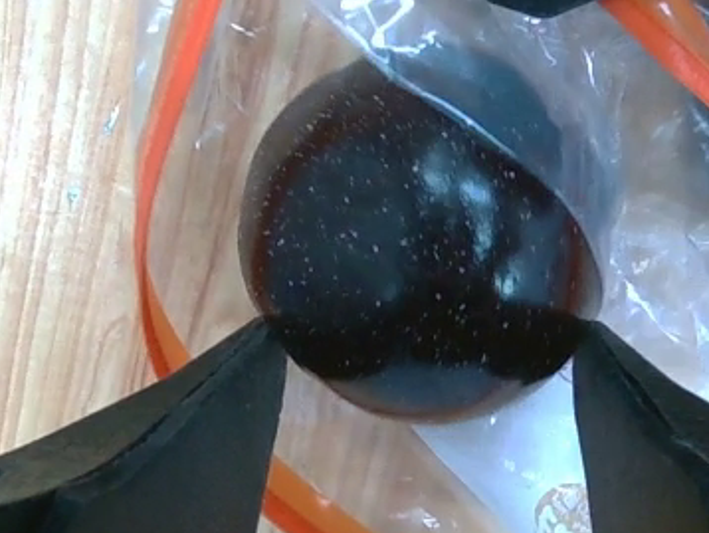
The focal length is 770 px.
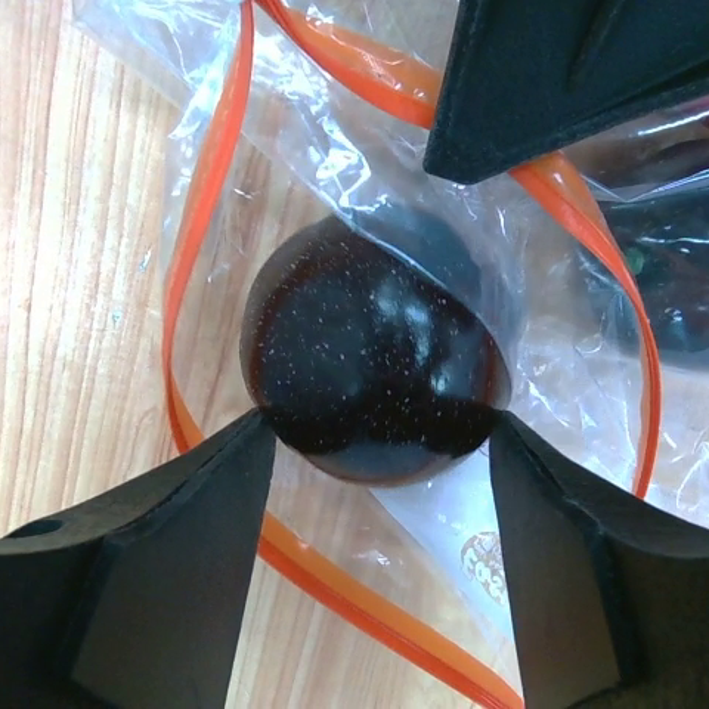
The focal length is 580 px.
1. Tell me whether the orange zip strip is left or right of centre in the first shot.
Left.
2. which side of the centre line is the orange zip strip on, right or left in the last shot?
Left.
